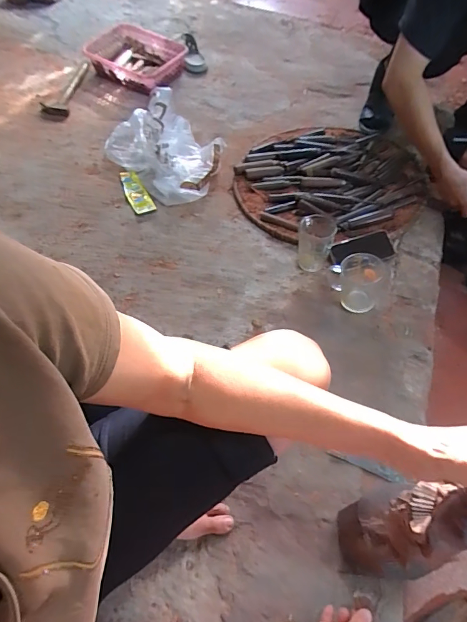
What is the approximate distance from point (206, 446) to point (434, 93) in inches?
62.21

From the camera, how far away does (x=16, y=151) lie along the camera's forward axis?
106.4 cm

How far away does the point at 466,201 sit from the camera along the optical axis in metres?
0.908

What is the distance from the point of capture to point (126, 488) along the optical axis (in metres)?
0.455

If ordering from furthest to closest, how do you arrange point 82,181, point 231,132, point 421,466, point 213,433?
point 231,132, point 82,181, point 213,433, point 421,466

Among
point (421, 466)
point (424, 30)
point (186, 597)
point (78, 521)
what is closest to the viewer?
point (78, 521)

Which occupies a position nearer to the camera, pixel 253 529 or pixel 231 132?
pixel 253 529

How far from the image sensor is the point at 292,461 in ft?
2.255

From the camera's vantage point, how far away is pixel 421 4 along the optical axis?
0.808m

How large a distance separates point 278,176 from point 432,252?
438mm

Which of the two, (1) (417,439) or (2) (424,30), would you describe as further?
(2) (424,30)

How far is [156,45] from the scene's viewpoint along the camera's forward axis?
122.1 cm

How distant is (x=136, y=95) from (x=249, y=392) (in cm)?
115.1

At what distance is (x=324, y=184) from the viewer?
41.51 inches

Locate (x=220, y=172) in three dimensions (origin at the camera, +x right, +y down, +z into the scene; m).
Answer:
(-0.037, -0.382, 1.092)

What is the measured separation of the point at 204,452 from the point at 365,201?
2.646 feet

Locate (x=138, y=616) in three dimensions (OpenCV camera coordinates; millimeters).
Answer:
(-136, 437, 566)

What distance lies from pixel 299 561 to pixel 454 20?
1.051 meters

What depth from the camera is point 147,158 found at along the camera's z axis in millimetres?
1034

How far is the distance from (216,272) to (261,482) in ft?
1.505

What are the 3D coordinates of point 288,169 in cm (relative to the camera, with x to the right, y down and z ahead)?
(15.0, -39.0, 108.9)

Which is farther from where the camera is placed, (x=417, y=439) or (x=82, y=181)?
(x=82, y=181)

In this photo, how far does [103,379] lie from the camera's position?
284 millimetres
